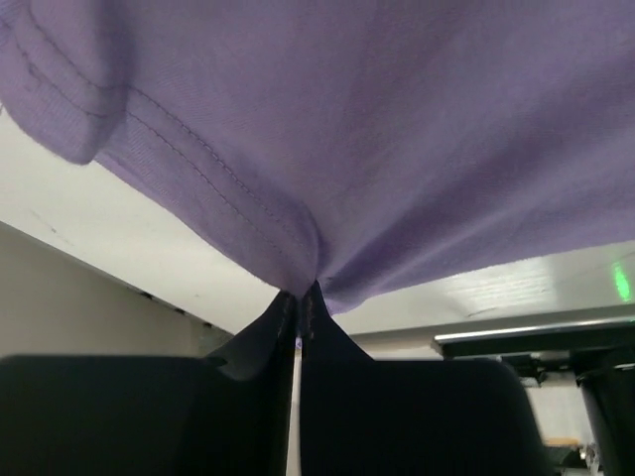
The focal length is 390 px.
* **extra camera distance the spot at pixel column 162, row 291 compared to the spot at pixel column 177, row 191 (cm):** 9.5
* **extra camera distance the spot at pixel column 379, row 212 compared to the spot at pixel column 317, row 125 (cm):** 2.3
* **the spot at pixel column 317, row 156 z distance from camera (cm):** 10.7
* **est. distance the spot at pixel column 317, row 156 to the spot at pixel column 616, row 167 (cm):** 7.6
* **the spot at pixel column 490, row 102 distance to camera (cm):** 8.8
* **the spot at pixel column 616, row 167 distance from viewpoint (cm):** 9.8
